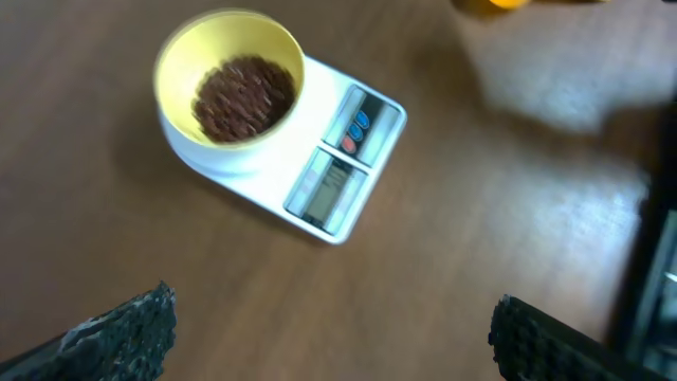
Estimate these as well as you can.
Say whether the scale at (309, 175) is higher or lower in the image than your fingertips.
Higher.
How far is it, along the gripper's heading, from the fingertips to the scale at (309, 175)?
Approximately 22.3 cm.
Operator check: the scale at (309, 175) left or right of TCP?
Left.
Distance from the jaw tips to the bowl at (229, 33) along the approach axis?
Approximately 25.9 cm.
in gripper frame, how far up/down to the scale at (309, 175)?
5.5 cm down.
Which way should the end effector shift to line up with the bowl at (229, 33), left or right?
Left.
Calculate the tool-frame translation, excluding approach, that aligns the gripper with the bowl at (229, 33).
9.7 cm left and 6.5 cm up.
